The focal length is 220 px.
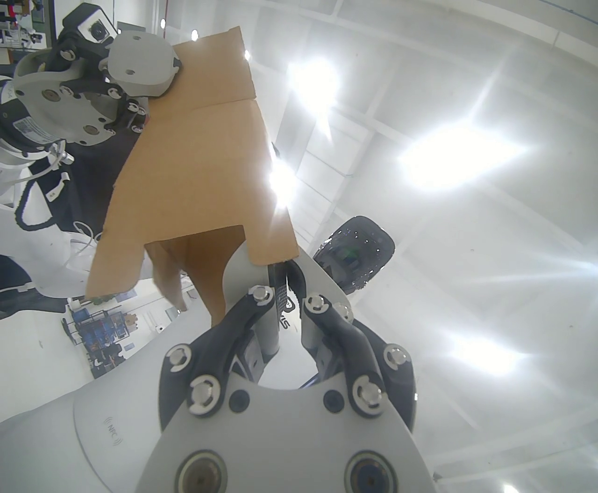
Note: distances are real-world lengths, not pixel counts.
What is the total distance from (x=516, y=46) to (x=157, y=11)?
7791mm

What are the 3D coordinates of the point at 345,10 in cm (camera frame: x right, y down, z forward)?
(90.8, -394.2, 345.8)

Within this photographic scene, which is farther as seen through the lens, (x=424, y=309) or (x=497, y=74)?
(x=424, y=309)

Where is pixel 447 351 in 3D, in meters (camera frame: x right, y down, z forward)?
(2.816, 1.889, 3.861)

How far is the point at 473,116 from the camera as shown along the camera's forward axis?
2.976m

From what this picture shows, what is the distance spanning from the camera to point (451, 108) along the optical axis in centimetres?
310.7

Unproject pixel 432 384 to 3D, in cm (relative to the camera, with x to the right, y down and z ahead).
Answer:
(255.9, 249.3, 385.7)

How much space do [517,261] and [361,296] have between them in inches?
102.31

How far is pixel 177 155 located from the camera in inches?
5.31

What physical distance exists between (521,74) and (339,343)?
4377mm

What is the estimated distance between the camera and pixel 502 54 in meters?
2.528

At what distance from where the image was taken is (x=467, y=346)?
3599 millimetres

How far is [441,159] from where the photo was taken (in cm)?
334.3

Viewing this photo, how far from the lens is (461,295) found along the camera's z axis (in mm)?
3570

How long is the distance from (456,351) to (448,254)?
5.703 feet

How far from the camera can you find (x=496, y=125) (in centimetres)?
284.1

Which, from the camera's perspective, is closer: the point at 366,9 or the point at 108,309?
the point at 366,9

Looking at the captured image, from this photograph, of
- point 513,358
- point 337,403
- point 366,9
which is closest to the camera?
point 337,403

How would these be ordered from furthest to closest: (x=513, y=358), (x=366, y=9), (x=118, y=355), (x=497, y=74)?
(x=118, y=355)
(x=366, y=9)
(x=513, y=358)
(x=497, y=74)

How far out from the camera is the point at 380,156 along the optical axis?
3885 mm

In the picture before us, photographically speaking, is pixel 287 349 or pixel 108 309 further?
pixel 108 309

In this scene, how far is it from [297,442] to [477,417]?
5.119 metres

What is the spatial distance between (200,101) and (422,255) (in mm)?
4418
